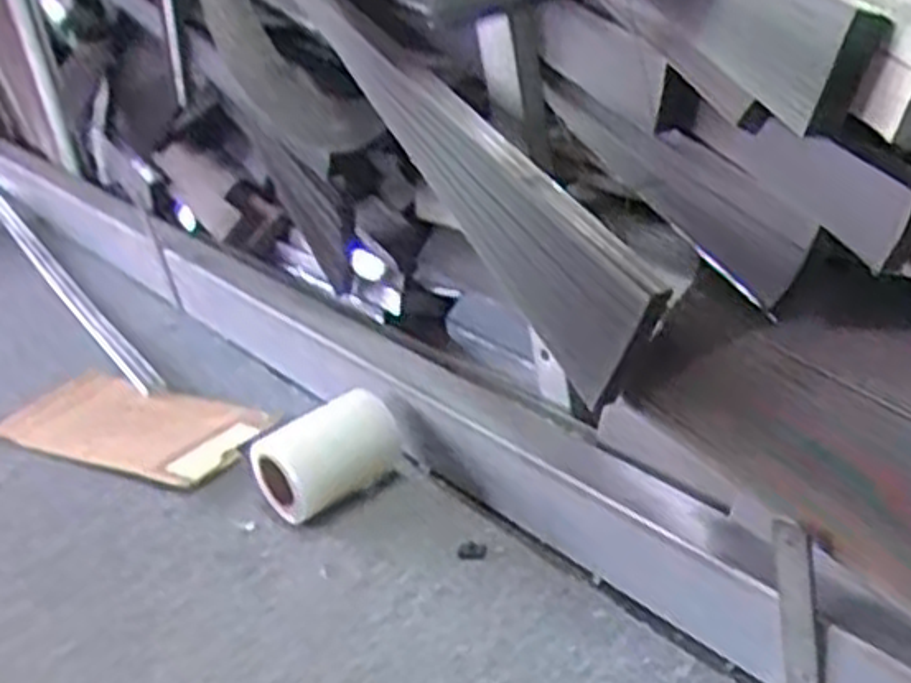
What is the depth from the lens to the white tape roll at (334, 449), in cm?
93.0
